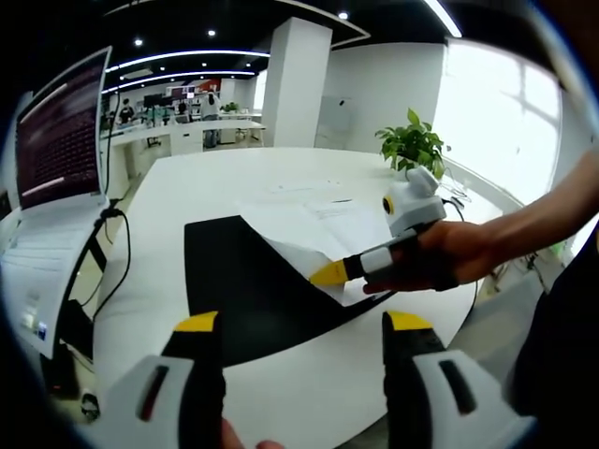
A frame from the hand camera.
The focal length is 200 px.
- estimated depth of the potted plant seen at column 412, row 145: 0.81 m
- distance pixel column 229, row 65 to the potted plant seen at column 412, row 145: 7.22 m
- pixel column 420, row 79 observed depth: 1.76 m
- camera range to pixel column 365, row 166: 1.06 m
